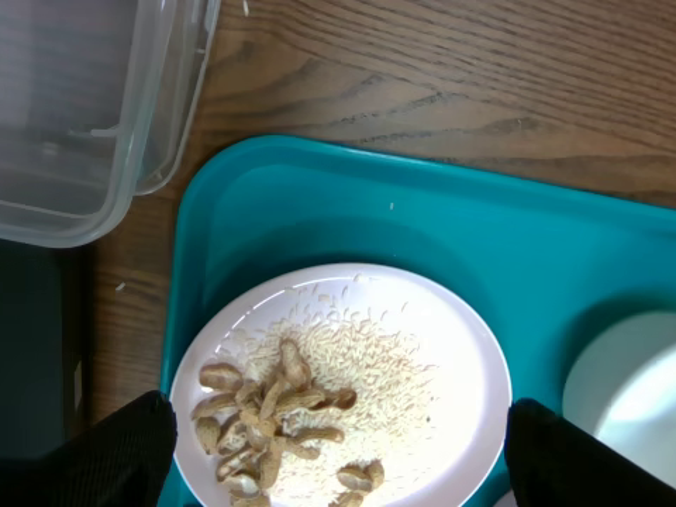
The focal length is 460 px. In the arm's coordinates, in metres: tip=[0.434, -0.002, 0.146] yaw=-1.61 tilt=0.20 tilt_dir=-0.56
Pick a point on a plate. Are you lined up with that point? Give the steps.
Plate: pixel (373, 290)
Spot straight below the gripper: (312, 241)
Gap right in the picture ≈ 0.030 m
Gap up in the picture ≈ -0.024 m
Picture right, in the arm's axes = (cos(yaw), sin(yaw)) = (cos(-1.61), sin(-1.61)) = (-0.039, -0.999)
Picture up, in the arm's axes = (-sin(yaw), cos(yaw)) = (0.999, -0.039)
Move = gap right · picture right + gap up · picture up = 0.030 · (-0.039, -0.999) + (-0.024) · (0.999, -0.039) = (-0.025, -0.029) m
New position = tip + move = (0.434, -0.002) + (-0.025, -0.029) = (0.409, -0.031) m
Length of the move = √((-0.025)² + (-0.029)²) = 0.038 m
Lined up (within 0.02 m)? 0.038 ≥ 0.02, so no
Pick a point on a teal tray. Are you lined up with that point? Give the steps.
Teal tray: pixel (564, 259)
Spot straight below the gripper: (312, 241)
Gap right in the picture ≈ 0.140 m
Gap up in the picture ≈ -0.014 m
Picture right, in the arm's axes = (cos(yaw), sin(yaw)) = (cos(-1.61), sin(-1.61)) = (-0.039, -0.999)
Picture up, in the arm's axes = (-sin(yaw), cos(yaw)) = (0.999, -0.039)
Move = gap right · picture right + gap up · picture up = 0.140 · (-0.039, -0.999) + (-0.014) · (0.999, -0.039) = (-0.019, -0.139) m
New position = tip + move = (0.434, -0.002) + (-0.019, -0.139) = (0.415, -0.141) m
Length of the move = √((-0.019)² + (-0.139)²) = 0.140 m
Lined up (within 0.02 m)? 0.140 ≥ 0.02, so no
